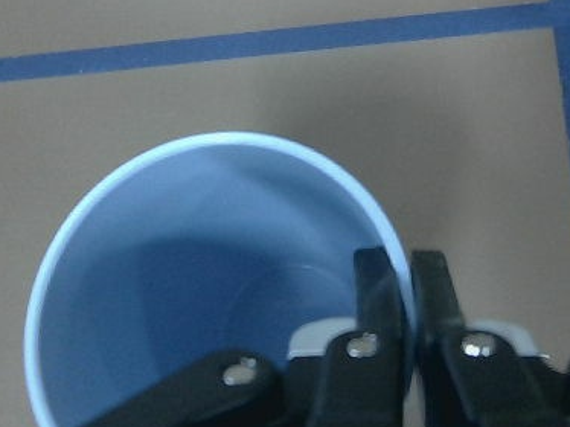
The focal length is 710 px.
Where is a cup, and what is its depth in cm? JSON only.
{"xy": [218, 241], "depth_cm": 20.6}
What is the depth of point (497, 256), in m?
0.257
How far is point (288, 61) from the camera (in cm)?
27.2
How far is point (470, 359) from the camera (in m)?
0.114
